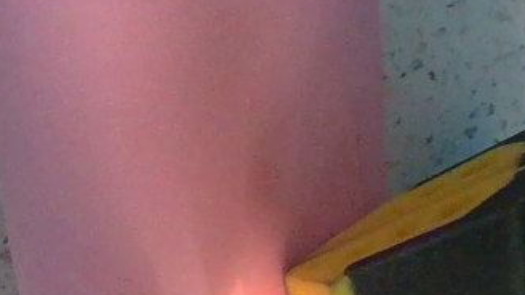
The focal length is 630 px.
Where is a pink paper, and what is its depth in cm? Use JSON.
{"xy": [170, 10], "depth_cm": 12.4}
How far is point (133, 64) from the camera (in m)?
0.123
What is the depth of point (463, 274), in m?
0.104
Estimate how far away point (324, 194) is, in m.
0.153
